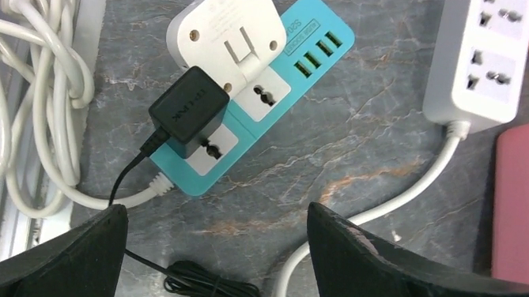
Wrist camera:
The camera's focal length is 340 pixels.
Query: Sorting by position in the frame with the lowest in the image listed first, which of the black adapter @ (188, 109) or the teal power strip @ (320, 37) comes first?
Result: the black adapter
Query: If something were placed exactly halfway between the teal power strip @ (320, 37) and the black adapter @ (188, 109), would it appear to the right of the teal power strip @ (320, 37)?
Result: no
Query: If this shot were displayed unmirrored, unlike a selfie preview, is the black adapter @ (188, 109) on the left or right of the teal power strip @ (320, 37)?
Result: left
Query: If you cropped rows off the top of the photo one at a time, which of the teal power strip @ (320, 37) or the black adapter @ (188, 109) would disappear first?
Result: the teal power strip
